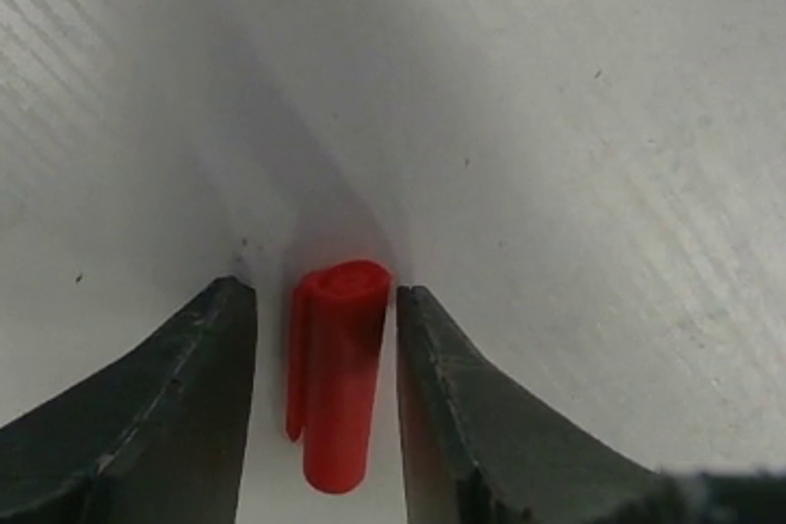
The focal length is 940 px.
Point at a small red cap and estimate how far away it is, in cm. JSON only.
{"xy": [338, 369], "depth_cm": 15.1}
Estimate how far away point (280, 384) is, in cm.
16.0
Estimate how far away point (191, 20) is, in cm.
13.1
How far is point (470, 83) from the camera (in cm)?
13.9
